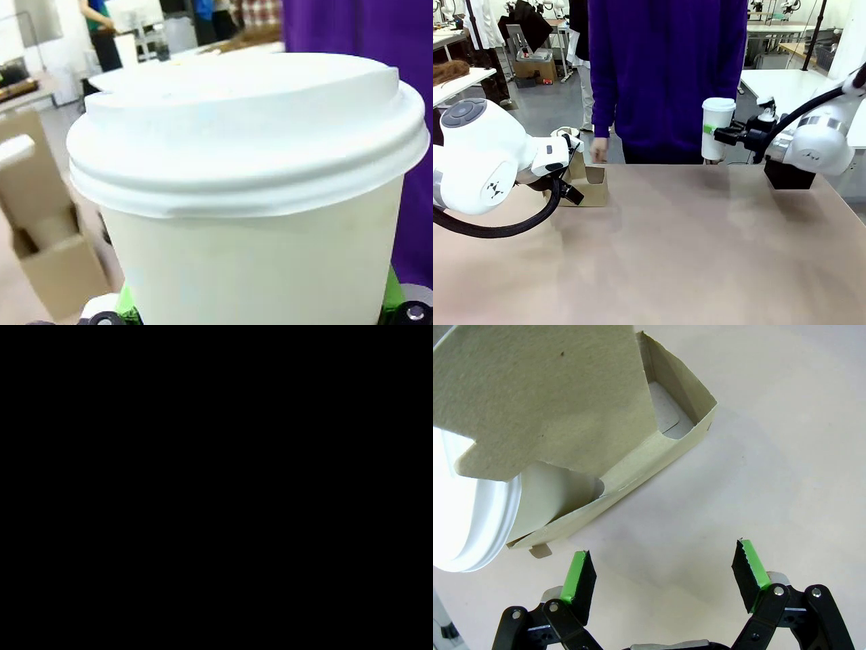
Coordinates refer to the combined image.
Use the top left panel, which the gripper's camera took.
**Question:** Range to point (222, 217)?
A. 190 millimetres
B. 318 millimetres
C. 68 millimetres
D. 113 millimetres
**Answer:** C.

**Question:** How much distance separates the camera from point (38, 160)?
A. 469 millimetres
B. 1528 millimetres
C. 847 millimetres
**Answer:** A.

**Question:** Verify: the white dome lid at pixel (247, 133) has smaller depth from the camera than point (15, 271).
A. Yes
B. No
**Answer:** A.

**Question:** Quick sanity check: point (235, 315) more than 100 millimetres out from the camera?
A. No
B. Yes
**Answer:** A.

**Question:** Judge whether point (95, 242) lies more than 500 millimetres away from the camera.
A. Yes
B. No
**Answer:** A.

**Question:** From the camera's point of view, is point (45, 288) more than 300 millimetres away?
A. Yes
B. No
**Answer:** A.

**Question:** Looking at this photo, what's the depth of point (279, 276)?
A. 284 millimetres
B. 558 millimetres
C. 145 millimetres
D. 74 millimetres
**Answer:** D.

